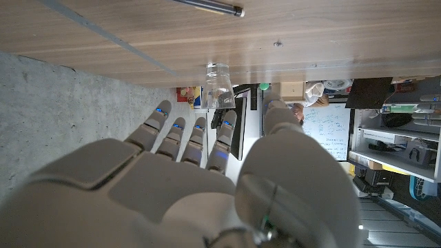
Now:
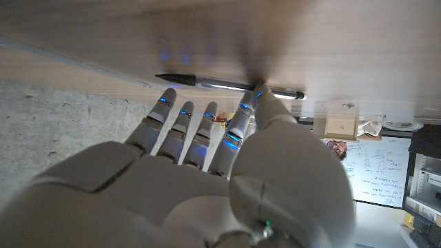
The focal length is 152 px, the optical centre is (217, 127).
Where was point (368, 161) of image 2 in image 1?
[321, 126]
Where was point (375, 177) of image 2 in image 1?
[327, 139]
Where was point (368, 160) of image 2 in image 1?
[321, 125]
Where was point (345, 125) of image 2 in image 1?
[296, 88]
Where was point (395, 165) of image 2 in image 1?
[340, 127]
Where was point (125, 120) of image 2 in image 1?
[75, 92]
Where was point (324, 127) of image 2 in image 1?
[280, 91]
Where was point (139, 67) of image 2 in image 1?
out of view
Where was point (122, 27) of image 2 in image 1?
out of view
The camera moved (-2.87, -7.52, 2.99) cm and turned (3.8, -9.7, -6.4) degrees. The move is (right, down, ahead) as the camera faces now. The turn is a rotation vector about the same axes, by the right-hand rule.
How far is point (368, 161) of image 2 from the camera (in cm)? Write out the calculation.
Same point in image 1: (321, 126)
Lens distortion: small
Without the rotation = (321, 126) rotated by (-3.8, 9.7, 6.4) degrees = (364, 152)
Shift in y = 152 - 161 = -9 px, too small to triangulate
Depth ~ 184.7 cm
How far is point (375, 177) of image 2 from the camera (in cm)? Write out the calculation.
Same point in image 1: (327, 139)
Lens distortion: small
Without the rotation = (327, 139) rotated by (-3.8, 9.7, 6.4) degrees = (371, 168)
Shift in y = 168 - 177 = -9 px, too small to triangulate
Depth ~ 183.9 cm
